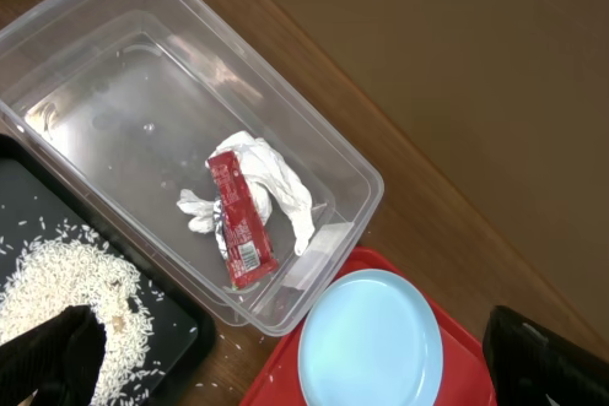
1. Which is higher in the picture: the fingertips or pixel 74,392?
The fingertips.
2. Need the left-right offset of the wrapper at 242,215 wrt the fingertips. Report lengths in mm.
Left: 51 millimeters.
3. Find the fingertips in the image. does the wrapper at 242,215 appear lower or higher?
Higher.
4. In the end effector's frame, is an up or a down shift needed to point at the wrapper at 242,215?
Down.
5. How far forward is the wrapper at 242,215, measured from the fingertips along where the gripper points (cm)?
About 27.3 centimeters.
